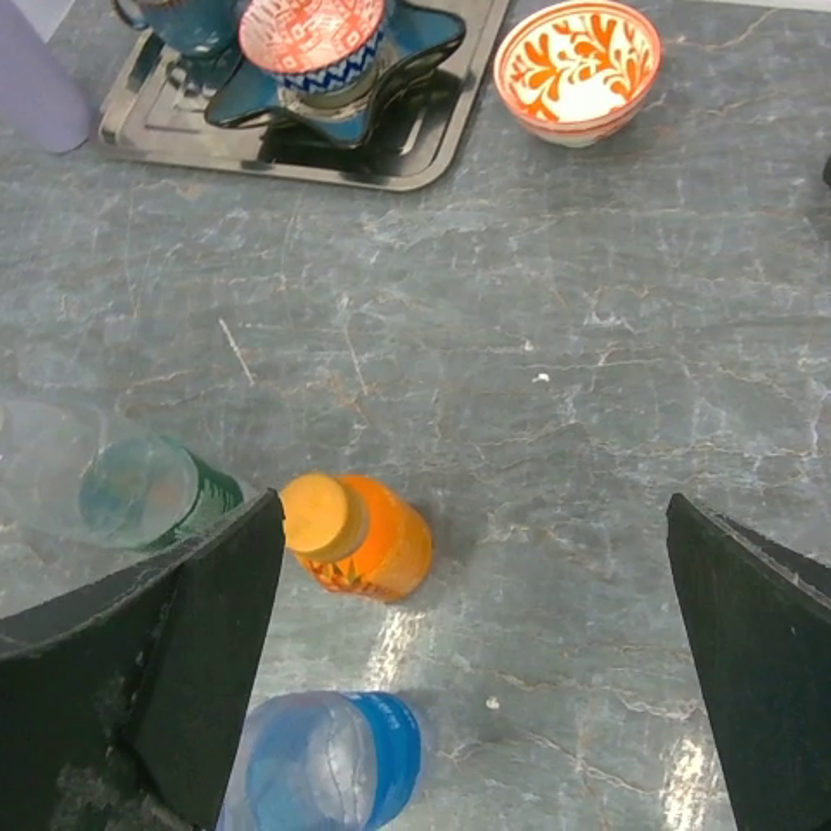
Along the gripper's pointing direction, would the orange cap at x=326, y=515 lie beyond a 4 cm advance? yes
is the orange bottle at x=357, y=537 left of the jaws yes
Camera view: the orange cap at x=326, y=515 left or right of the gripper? left
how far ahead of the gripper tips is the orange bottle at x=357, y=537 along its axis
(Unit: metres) 0.09
